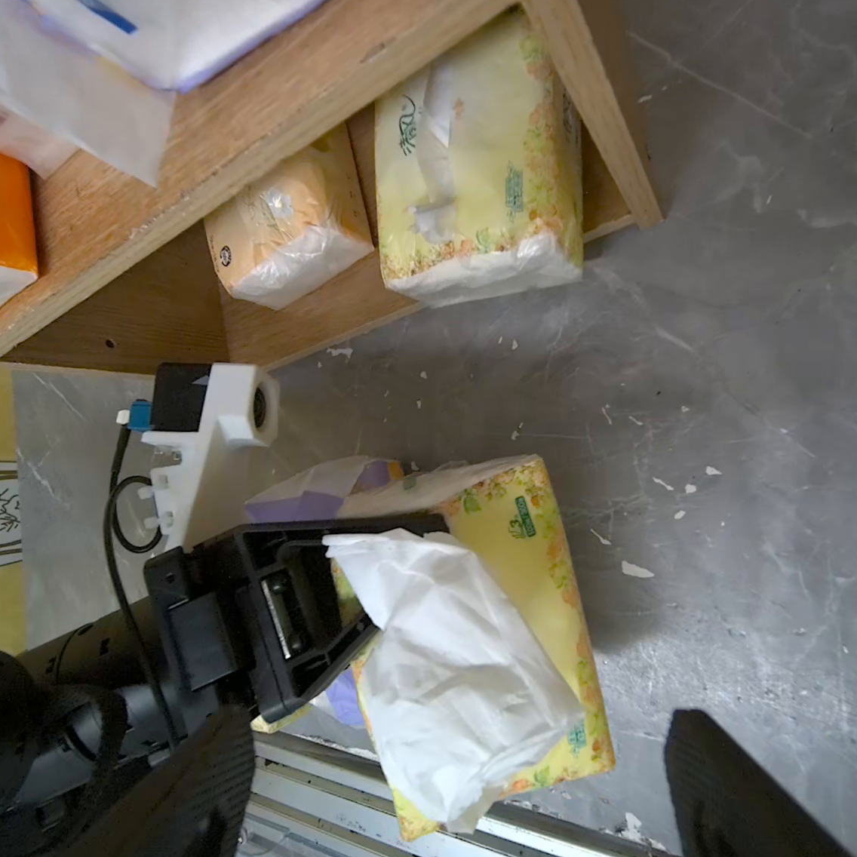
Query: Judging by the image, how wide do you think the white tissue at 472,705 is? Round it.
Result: ~6 centimeters
